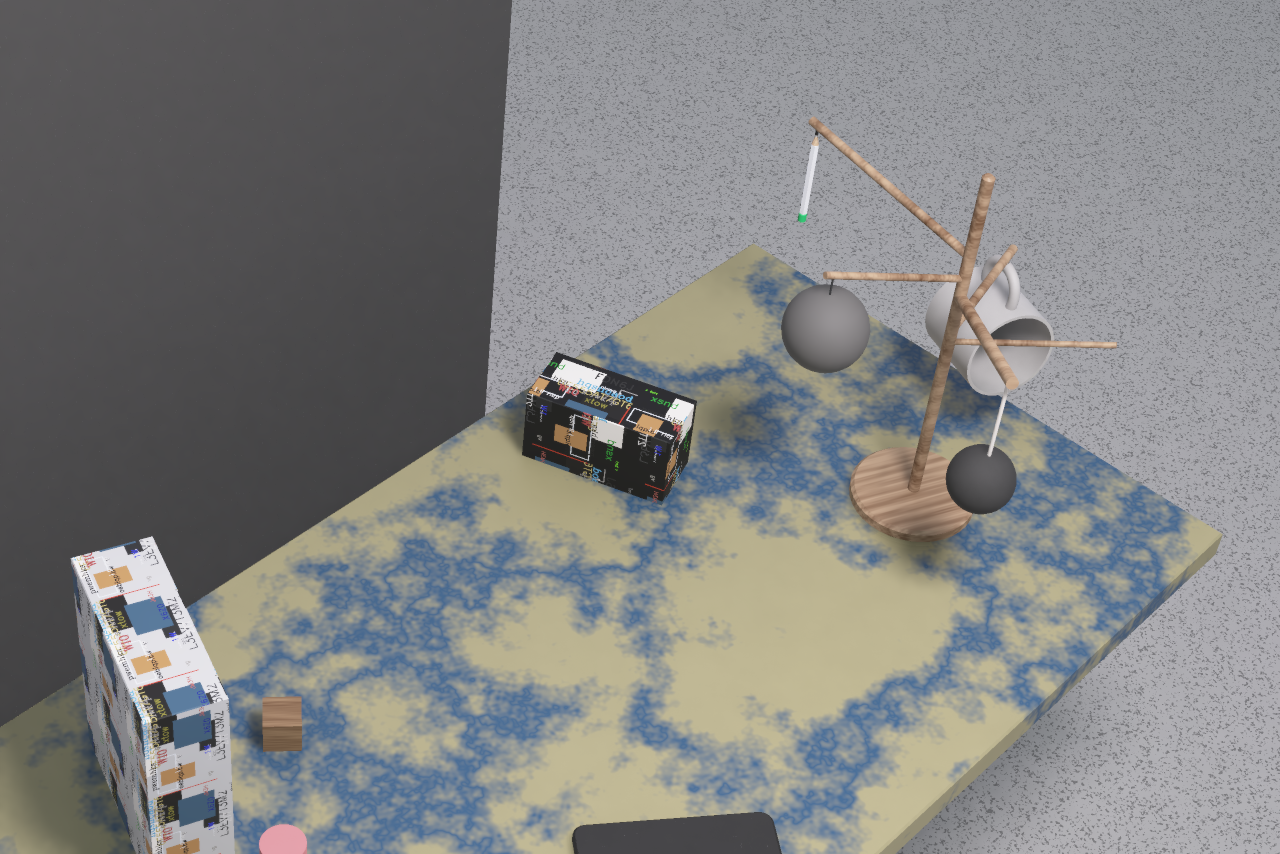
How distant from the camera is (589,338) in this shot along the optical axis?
316.2 cm

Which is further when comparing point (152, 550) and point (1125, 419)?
point (1125, 419)

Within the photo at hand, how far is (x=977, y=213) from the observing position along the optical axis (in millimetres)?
1878

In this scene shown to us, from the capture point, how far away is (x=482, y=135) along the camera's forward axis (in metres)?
2.542

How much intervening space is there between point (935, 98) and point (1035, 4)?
359 mm

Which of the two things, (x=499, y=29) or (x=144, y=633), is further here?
(x=499, y=29)

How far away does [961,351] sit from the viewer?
2.079 meters

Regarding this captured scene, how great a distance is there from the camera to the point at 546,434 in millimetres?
2068

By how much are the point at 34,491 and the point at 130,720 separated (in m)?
0.720

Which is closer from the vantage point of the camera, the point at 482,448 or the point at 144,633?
the point at 144,633

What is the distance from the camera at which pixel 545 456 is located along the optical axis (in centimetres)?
208.5

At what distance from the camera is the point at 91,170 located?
2.105m

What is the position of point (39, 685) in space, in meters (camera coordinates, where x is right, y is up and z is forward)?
(-0.631, -0.272, 2.451)

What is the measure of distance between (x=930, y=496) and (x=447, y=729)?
1.659 ft

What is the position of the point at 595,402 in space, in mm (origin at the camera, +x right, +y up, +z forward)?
(-39, 21, 2044)

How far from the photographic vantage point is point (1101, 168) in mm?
3567

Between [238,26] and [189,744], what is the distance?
80.4cm
